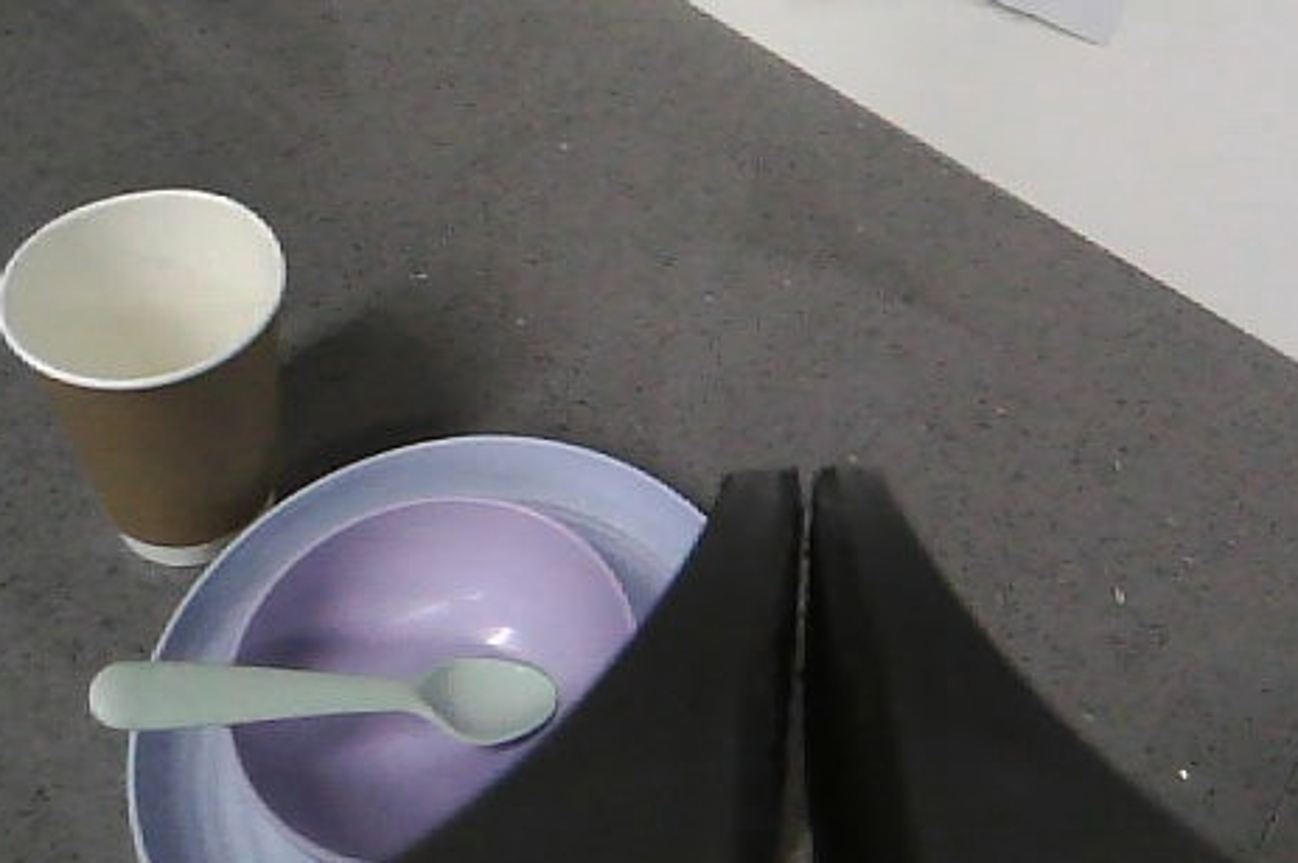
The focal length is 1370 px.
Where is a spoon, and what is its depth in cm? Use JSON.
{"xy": [486, 701], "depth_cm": 49.9}
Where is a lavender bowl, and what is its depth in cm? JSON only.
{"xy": [410, 589], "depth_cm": 50.7}
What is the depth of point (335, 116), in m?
0.705
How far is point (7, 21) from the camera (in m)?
0.714
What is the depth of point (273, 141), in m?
0.684
